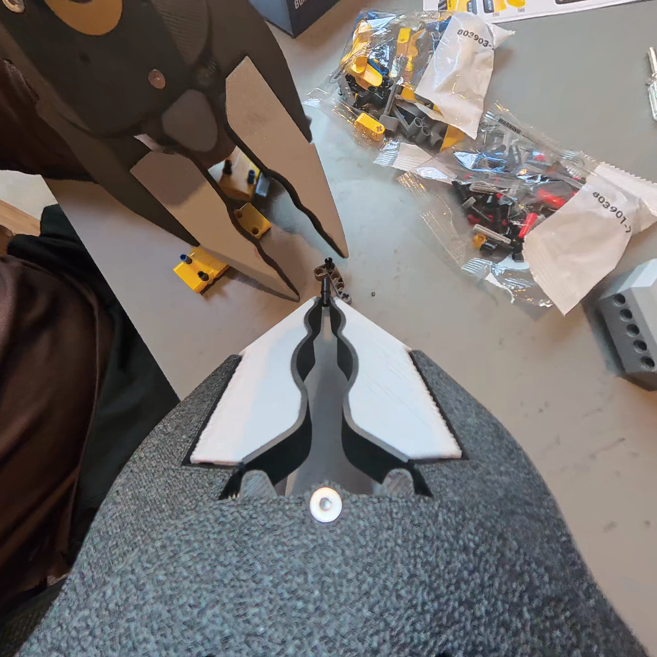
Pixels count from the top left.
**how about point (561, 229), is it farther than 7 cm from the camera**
Yes

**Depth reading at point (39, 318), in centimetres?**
About 25 cm

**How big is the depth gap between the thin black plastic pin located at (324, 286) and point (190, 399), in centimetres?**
About 9 cm

